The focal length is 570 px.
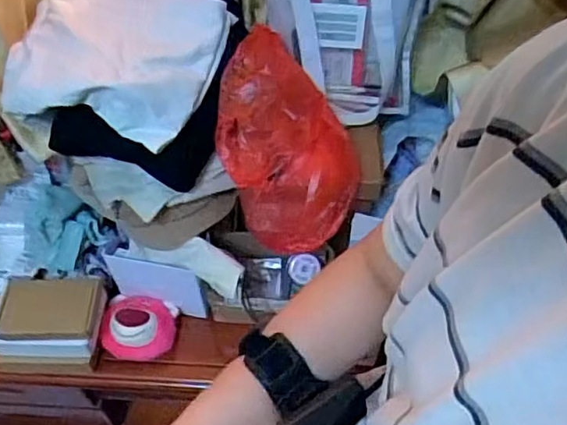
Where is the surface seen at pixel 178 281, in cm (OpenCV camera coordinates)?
(-15.5, 10.2, 83.8)

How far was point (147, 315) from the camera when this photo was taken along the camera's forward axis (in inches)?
33.62

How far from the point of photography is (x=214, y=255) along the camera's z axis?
77.8cm

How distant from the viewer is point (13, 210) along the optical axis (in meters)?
0.90

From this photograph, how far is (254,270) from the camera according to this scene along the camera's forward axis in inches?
35.70

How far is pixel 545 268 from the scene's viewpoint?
220 mm

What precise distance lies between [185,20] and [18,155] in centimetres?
31.6

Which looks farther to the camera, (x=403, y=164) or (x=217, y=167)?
(x=403, y=164)

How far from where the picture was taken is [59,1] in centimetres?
81.6

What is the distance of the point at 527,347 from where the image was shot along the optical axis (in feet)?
0.74

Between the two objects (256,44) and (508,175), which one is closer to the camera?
(508,175)

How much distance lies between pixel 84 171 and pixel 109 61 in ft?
0.59

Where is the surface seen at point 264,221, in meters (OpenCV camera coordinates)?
(-0.026, 0.011, 0.767)

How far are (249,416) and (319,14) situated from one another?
0.56 m

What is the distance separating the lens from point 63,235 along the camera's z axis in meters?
0.89

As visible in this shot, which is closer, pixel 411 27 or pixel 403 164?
pixel 411 27

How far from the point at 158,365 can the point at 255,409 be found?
0.51 m

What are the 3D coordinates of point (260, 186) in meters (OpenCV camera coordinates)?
(-0.030, -0.033, 0.745)

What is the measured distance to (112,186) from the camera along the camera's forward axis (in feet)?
2.59

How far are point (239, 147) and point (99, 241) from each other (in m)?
0.32

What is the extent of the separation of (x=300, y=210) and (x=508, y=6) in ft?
1.22

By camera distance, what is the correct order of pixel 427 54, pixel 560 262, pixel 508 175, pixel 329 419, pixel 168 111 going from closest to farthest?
pixel 560 262, pixel 508 175, pixel 329 419, pixel 168 111, pixel 427 54

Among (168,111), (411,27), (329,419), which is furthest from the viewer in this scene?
(411,27)
